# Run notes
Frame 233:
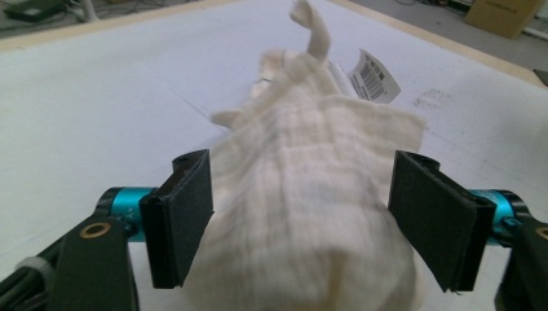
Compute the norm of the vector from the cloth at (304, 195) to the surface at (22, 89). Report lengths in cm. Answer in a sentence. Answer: The surface at (22, 89) lies at a distance from the cloth at (304, 195) of about 25.4 cm.
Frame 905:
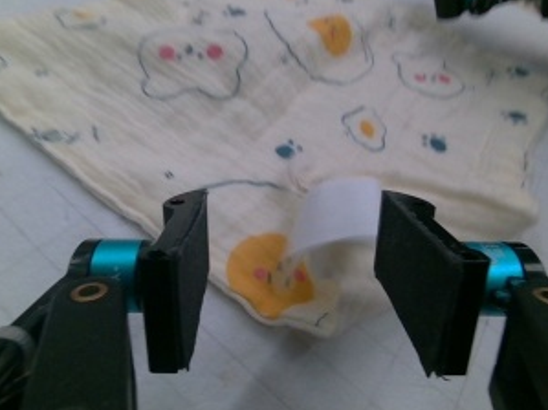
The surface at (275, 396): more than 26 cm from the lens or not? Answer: No.
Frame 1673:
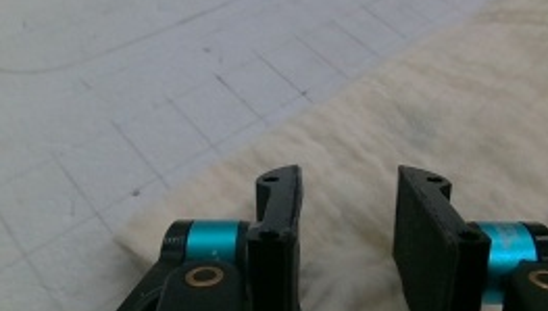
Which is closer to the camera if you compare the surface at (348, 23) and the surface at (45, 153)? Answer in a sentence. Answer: When the surface at (348, 23) and the surface at (45, 153) are compared by distance to the camera, the closer is the surface at (45, 153).
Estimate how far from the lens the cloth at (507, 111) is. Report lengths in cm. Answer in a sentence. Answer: The estimated depth of the cloth at (507, 111) from the camera is 13.3 cm.
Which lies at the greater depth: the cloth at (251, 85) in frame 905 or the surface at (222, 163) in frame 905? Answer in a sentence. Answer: Of the cloth at (251, 85) in frame 905 and the surface at (222, 163) in frame 905, the more distant from the viewpoint is the cloth at (251, 85) in frame 905.
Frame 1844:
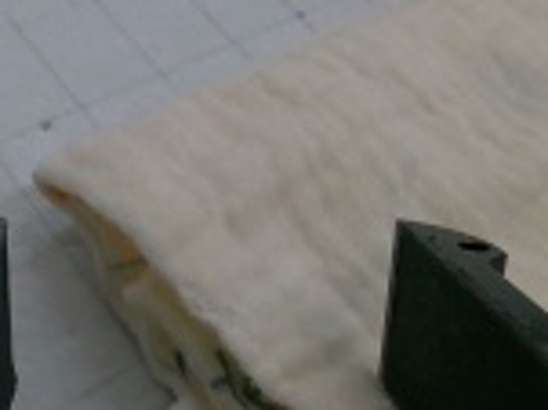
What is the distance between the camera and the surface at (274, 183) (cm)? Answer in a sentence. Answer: The distance between the lens and the surface at (274, 183) is 10.6 cm.
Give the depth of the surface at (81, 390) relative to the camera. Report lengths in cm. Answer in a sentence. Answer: The surface at (81, 390) sits 11.7 cm from the camera.
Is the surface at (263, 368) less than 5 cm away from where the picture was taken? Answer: No.
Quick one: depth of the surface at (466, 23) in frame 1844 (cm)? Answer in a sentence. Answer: The surface at (466, 23) in frame 1844 appears at a camera distance of 15.5 cm.
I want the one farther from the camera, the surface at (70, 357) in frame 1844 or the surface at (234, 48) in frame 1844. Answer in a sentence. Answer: Comparing how far the surface at (70, 357) in frame 1844 and the surface at (234, 48) in frame 1844 are from the camera, the farther is the surface at (234, 48) in frame 1844.
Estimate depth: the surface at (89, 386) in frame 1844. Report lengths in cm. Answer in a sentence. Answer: The surface at (89, 386) in frame 1844 sits 11.8 cm from the camera.
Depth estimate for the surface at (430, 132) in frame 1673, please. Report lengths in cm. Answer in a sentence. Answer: The surface at (430, 132) in frame 1673 lies at roughly 13.1 cm from the camera.
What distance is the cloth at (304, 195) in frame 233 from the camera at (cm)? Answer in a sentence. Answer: The cloth at (304, 195) in frame 233 has a depth from the camera of 7.7 cm.
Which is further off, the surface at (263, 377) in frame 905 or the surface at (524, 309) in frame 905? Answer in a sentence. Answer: Of the surface at (263, 377) in frame 905 and the surface at (524, 309) in frame 905, the one sitting further away is the surface at (263, 377) in frame 905.
